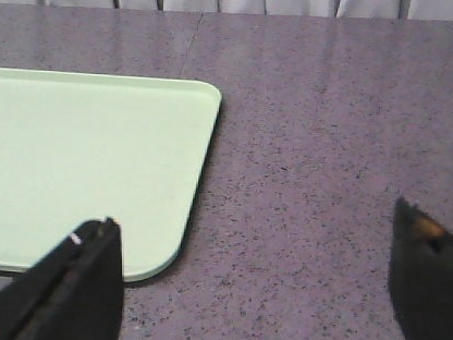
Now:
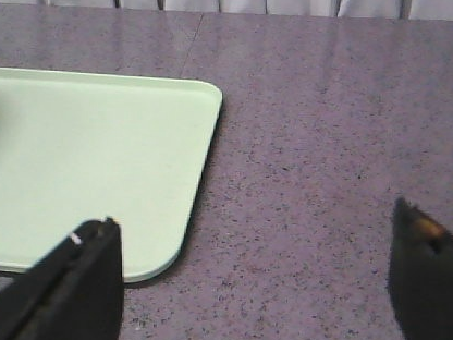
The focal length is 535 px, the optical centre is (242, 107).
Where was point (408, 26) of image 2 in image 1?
[407, 27]
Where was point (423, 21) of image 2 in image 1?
[421, 21]
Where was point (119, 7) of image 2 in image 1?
[118, 7]
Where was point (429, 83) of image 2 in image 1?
[428, 83]
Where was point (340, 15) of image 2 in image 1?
[339, 16]
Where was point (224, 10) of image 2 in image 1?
[223, 10]
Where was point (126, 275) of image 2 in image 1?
[126, 274]
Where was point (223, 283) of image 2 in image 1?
[222, 283]
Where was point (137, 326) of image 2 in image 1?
[136, 325]
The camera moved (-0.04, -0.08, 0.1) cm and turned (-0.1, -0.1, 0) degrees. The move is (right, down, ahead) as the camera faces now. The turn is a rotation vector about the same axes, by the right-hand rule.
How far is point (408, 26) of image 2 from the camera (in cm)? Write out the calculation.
Same point in image 1: (407, 27)
Lens distortion: small
Corrected for the turn = (407, 27) rotated by (0.1, 0.1, 0) degrees = (408, 26)
Shift in x = 408 - 408 = 0 px, too small to triangulate
Depth ~ 72.5 cm
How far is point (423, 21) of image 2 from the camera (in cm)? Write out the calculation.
Same point in image 1: (421, 21)
Lens distortion: small
Corrected for the turn = (421, 21) rotated by (0.1, 0.1, 0) degrees = (422, 20)
Shift in x = 422 - 423 = -1 px, too small to triangulate
Depth ~ 73.9 cm
